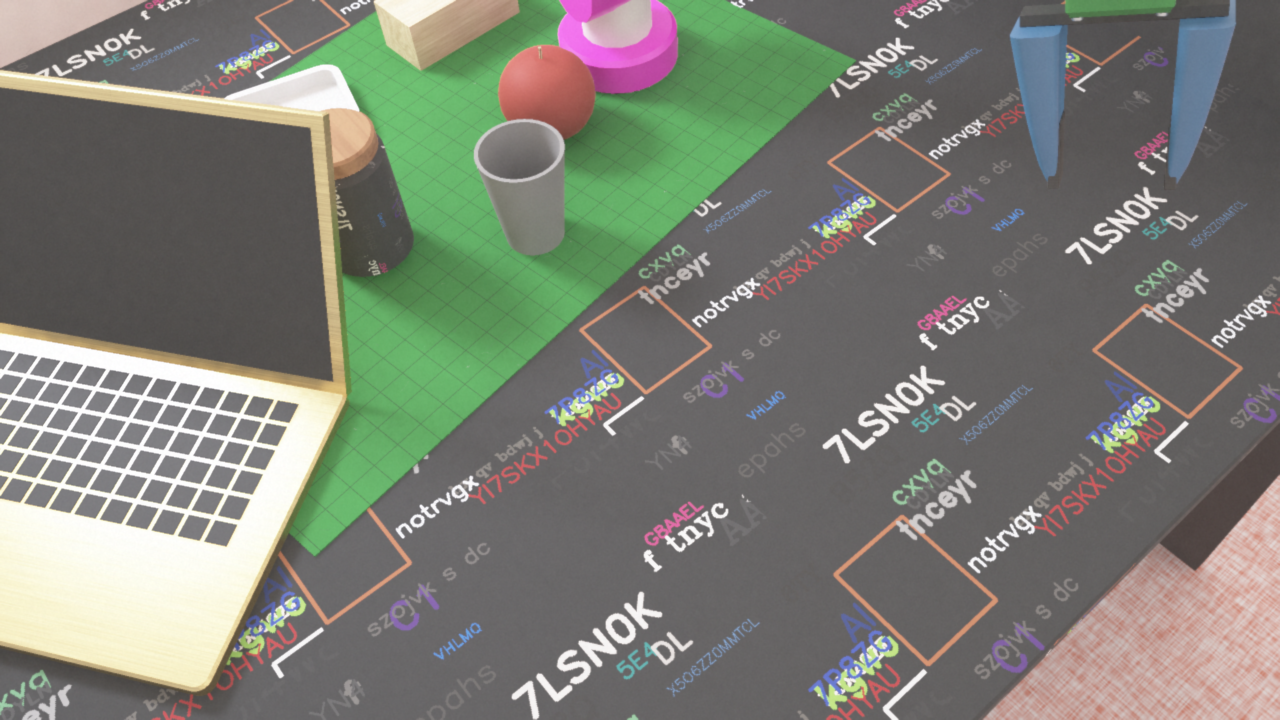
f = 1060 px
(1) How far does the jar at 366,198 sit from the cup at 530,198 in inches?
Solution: 4.6 inches
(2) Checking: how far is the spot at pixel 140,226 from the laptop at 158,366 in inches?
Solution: 4.2 inches
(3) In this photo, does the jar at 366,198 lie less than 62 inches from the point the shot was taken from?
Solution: yes
